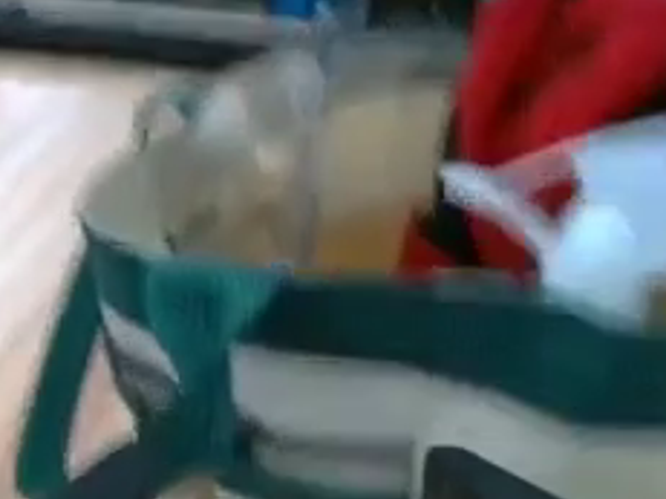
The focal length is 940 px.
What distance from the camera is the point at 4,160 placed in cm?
54.5

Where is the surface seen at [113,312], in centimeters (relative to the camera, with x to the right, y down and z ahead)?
(-4.3, 1.2, 18.0)

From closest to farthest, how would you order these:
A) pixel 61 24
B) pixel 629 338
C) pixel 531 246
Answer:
pixel 629 338 → pixel 531 246 → pixel 61 24

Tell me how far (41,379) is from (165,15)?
2.231 ft

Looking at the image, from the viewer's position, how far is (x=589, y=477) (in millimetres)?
152

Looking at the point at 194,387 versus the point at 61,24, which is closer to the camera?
the point at 194,387

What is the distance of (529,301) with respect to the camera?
0.15m

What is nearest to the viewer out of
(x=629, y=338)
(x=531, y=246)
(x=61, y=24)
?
(x=629, y=338)

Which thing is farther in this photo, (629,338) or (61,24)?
(61,24)

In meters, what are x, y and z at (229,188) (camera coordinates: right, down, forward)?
(-0.027, -0.015, 0.241)

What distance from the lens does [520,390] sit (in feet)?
0.49

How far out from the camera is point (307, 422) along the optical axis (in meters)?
0.16

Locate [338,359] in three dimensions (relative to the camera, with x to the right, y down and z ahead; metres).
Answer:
(0.001, 0.018, 0.153)

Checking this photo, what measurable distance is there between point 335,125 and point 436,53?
0.04m

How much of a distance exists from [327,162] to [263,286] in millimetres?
130

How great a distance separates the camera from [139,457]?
0.331 ft

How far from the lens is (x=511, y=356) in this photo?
14.9cm

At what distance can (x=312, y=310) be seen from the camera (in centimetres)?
15.0

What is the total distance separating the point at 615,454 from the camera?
151mm

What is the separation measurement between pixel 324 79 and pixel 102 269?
112 millimetres

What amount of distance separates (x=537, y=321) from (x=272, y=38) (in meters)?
0.68

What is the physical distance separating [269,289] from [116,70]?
0.61m

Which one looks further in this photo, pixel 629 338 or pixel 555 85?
pixel 555 85
